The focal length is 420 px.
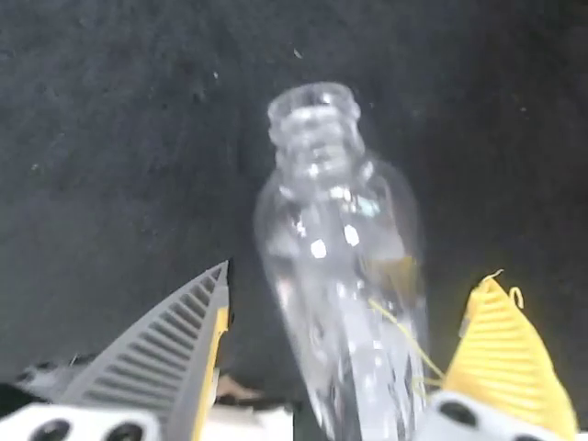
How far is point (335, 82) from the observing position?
10.5 centimetres

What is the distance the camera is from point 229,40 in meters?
0.100

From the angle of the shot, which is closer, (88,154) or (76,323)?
(88,154)

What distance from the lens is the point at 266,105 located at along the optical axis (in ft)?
0.359

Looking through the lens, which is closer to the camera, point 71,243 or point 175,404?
point 175,404

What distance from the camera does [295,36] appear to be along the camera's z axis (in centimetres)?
9.9

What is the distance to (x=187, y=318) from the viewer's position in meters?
0.104

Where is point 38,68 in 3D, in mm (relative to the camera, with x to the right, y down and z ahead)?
(-62, -37, 105)

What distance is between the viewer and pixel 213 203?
129 mm

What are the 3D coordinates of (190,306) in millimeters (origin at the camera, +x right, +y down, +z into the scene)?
(-24, 23, 108)

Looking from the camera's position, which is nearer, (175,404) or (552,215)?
(175,404)

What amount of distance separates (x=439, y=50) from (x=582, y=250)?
0.285 ft

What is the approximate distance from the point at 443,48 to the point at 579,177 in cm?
5.9

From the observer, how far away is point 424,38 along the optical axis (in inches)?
3.88

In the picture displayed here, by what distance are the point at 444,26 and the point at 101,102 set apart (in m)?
0.087

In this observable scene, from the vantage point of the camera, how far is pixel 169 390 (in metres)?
0.084

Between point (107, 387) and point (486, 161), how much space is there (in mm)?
109

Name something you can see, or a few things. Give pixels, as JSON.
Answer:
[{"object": "open-necked bottle", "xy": [335, 239]}]
